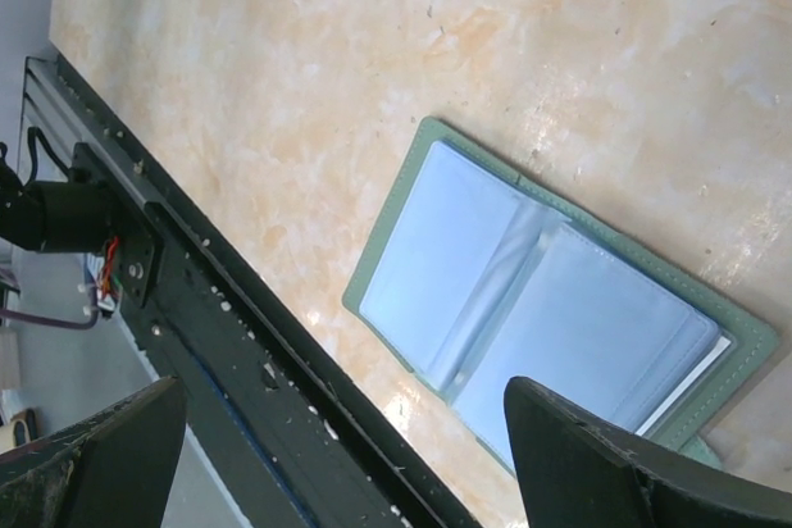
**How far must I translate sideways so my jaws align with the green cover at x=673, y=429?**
0.11 m right.

